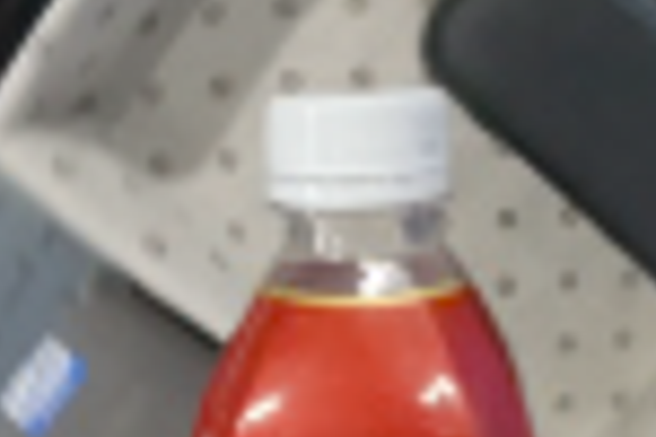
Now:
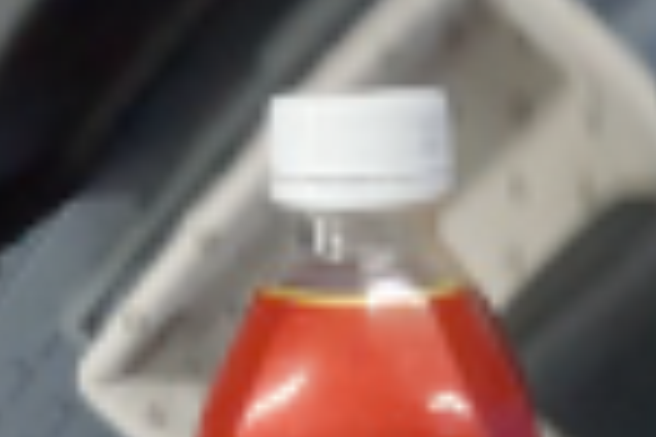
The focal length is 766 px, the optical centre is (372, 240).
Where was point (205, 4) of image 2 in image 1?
out of view
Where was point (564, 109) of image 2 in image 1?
out of view
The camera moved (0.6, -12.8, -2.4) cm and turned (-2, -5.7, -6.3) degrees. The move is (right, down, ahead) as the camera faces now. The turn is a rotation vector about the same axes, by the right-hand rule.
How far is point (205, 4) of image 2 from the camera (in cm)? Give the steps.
Same point in image 1: out of view, so can't triangulate
Estimated depth ≈ 49.9 cm
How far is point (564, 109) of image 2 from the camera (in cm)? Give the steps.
Same point in image 1: out of view, so can't triangulate
Estimated depth ≈ 33.4 cm
